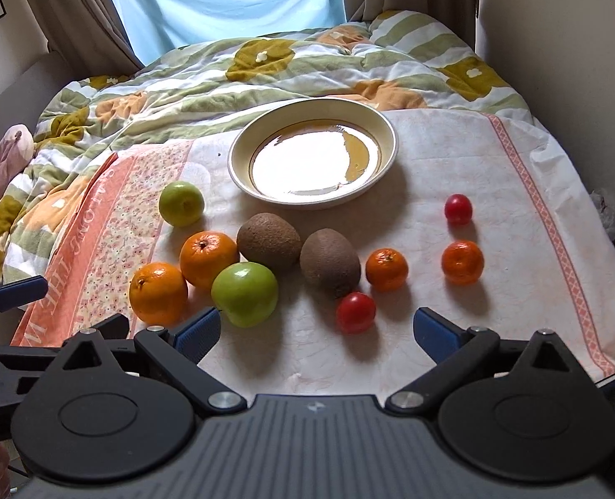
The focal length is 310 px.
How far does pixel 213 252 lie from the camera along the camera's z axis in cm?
27.5

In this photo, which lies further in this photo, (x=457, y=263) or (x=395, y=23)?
(x=395, y=23)

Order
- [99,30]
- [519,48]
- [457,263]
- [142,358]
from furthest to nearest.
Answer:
[99,30] → [519,48] → [457,263] → [142,358]

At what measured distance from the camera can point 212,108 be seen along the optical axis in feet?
2.739

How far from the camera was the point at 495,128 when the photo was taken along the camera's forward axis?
358 millimetres

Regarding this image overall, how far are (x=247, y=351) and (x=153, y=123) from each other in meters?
0.890

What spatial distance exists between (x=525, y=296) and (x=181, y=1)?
1780 mm

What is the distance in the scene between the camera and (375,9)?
0.985 m

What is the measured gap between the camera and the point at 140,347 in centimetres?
7.9

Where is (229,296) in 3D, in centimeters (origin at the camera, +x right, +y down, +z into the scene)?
(-6.2, 3.8, 24.2)

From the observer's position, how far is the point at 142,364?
3.18 inches

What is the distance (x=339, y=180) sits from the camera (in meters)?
0.345

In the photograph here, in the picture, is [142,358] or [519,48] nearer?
[142,358]

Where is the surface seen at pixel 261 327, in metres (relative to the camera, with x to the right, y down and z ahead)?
(-0.042, 0.070, 0.271)

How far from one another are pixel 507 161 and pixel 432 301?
0.230 metres

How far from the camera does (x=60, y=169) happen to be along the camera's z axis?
2.640 feet

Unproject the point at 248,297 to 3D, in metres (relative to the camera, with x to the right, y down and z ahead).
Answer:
(-0.047, 0.038, 0.242)

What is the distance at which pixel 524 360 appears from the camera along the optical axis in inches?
2.56

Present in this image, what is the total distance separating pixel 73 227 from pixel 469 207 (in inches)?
19.92

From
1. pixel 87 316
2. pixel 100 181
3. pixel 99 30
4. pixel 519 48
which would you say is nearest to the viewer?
pixel 87 316

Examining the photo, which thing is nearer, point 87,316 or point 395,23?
point 87,316

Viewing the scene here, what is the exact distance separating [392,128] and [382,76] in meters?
0.573

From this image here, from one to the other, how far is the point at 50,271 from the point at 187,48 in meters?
1.244
